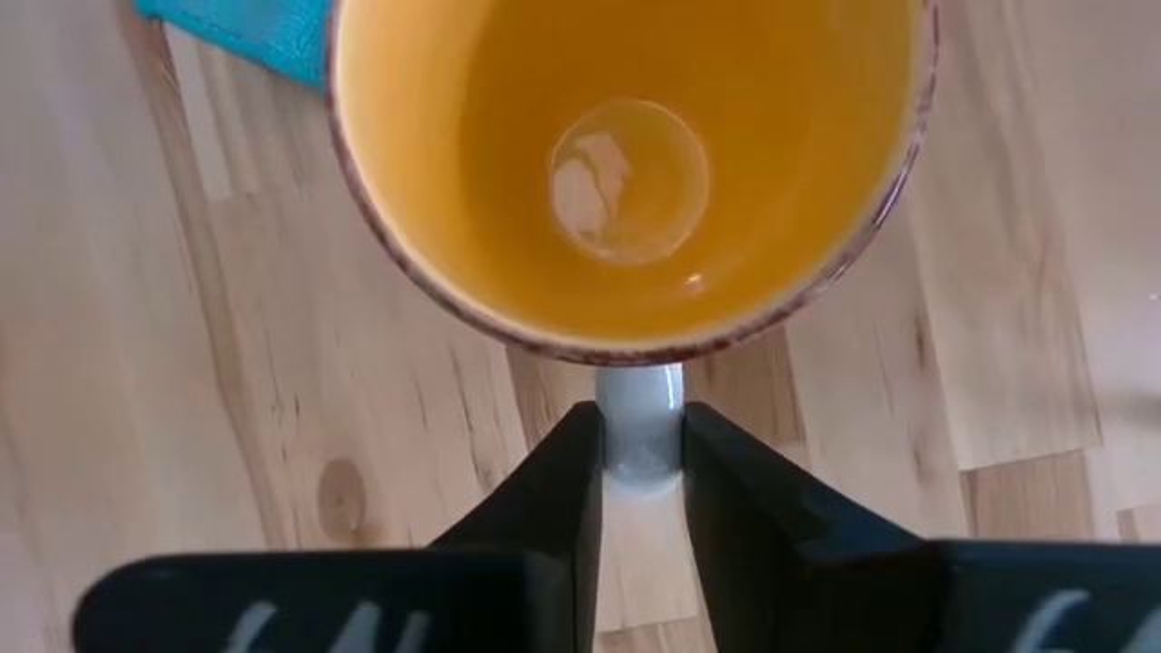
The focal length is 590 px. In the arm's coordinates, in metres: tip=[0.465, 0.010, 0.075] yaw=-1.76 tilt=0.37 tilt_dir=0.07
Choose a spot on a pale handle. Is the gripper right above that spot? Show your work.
Pale handle: pixel (639, 421)
Going straight down, the gripper lands at: (649, 426)
Gap right in the picture: about -0.002 m
Gap up in the picture: about 0.003 m
Picture right, in the arm's axes = (cos(yaw), sin(yaw)) = (cos(-1.76), sin(-1.76)) = (-0.188, -0.982)
Picture up, in the arm's axes = (-sin(yaw), cos(yaw)) = (0.982, -0.188)
Move = gap right * picture right + gap up * picture up = -0.002 * (-0.188, -0.982) + 0.003 * (0.982, -0.188) = (0.003, 0.001) m
Goal = tip + move = (0.465, 0.010) + (0.003, 0.001) = (0.468, 0.011) m
Distance to move = sqrt(0.003^2 + 0.001^2) = 0.003 m
Lined up (within 0.02 m)? 0.003 < 0.02, so yes
